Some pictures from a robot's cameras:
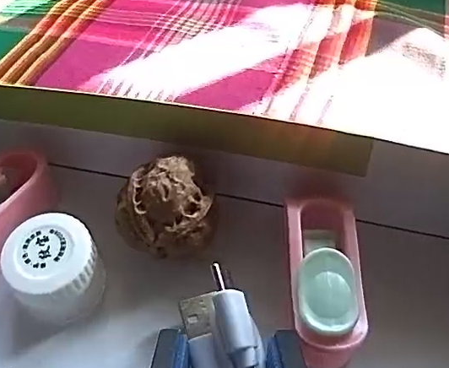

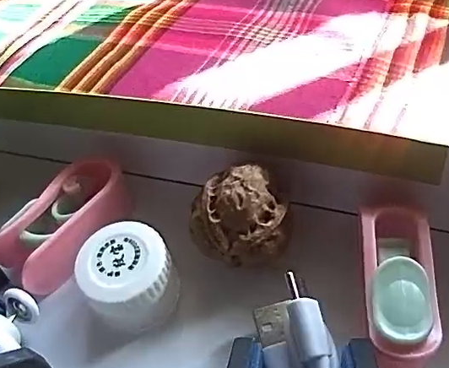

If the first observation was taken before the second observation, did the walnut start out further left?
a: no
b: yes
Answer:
b
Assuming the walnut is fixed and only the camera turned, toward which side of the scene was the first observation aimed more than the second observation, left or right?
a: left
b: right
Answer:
b
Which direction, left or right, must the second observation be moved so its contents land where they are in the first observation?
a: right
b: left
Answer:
b
